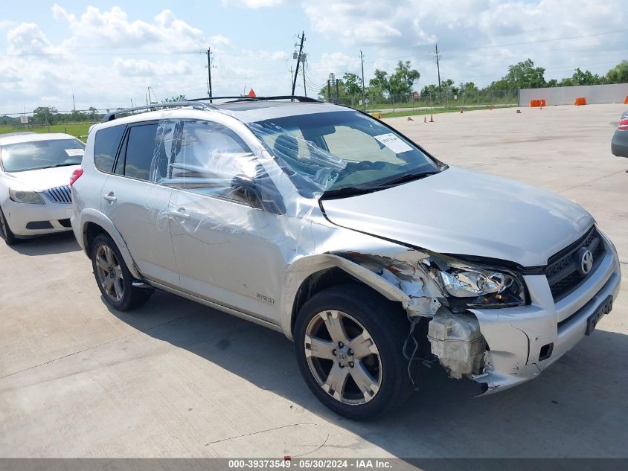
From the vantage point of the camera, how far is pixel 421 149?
456 cm

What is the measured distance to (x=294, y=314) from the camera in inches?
136

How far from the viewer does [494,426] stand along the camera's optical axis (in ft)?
10.3

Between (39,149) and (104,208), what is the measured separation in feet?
17.0

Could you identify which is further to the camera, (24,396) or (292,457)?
(24,396)

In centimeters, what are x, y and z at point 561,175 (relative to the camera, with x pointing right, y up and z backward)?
(454, 109, -1028)

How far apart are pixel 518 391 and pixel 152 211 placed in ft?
9.47

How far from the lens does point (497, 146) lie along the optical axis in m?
16.5

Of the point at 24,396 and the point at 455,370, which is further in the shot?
the point at 24,396

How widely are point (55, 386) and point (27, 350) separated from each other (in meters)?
0.84

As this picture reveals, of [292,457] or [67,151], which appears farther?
[67,151]

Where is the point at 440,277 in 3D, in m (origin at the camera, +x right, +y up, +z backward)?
(0.63, -0.21, -2.81)

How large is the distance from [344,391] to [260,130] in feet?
5.96

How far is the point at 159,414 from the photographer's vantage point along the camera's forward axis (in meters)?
3.51

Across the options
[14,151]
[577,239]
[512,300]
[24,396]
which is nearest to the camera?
[512,300]

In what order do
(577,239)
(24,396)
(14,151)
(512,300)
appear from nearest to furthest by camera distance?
(512,300) < (577,239) < (24,396) < (14,151)

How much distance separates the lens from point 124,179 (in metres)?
4.74

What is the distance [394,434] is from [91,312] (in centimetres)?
341

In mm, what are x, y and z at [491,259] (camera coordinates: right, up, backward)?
(878, -118, -2770)

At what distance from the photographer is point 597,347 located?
3.91 metres

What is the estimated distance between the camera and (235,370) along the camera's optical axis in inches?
157

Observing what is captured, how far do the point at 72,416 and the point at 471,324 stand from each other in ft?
8.37

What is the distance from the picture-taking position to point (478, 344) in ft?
9.04
